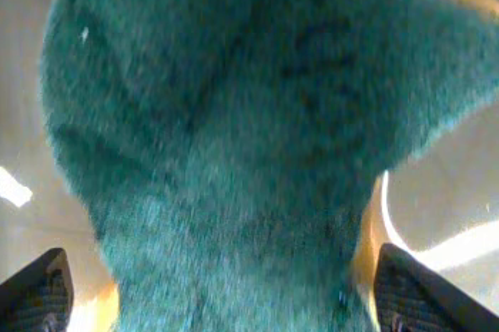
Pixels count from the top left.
State the gripper-frame displacement from the fingertips to the sponge.
=> 1 cm to the right; 5 cm up; 0 cm back
